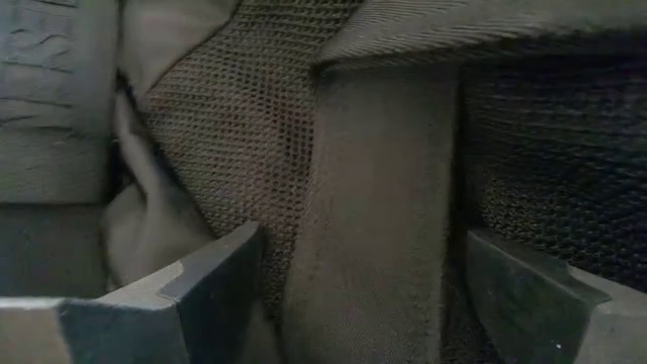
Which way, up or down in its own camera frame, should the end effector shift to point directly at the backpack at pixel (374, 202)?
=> up
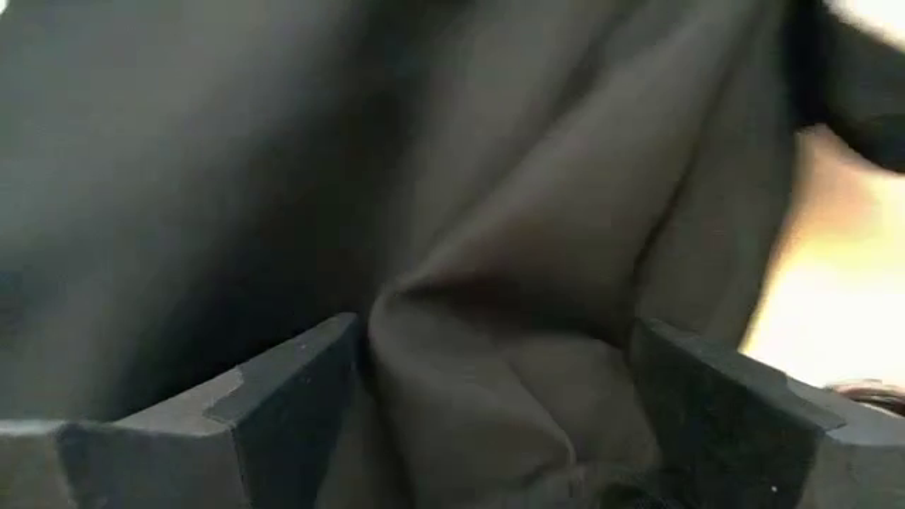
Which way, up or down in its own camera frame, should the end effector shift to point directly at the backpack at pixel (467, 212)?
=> up
